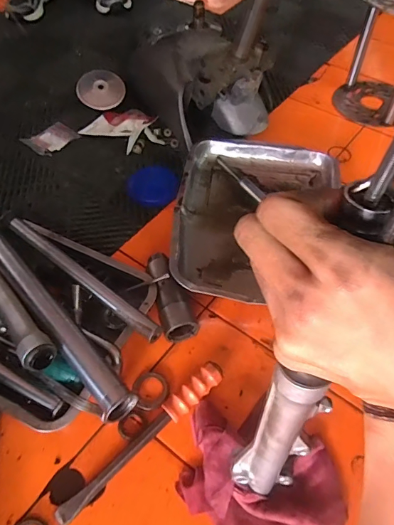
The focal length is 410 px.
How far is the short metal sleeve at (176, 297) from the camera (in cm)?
64.8
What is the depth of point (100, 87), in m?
0.97
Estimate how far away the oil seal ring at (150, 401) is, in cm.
58.4
